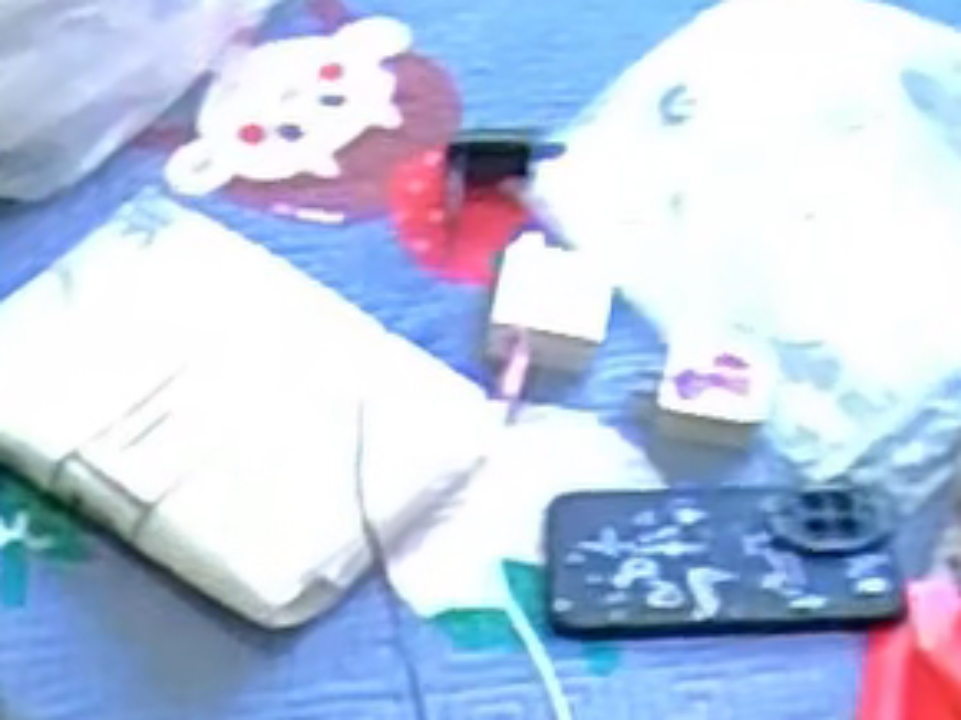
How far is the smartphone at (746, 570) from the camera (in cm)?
96.0
